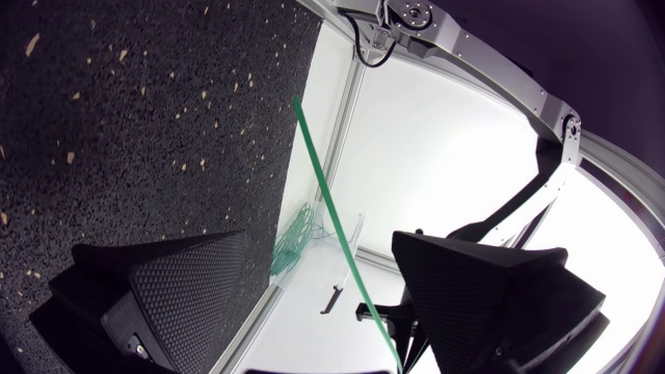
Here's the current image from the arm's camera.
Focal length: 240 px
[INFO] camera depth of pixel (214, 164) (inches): 7.7
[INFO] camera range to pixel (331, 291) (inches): 18.2
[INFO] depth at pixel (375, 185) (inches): 30.8
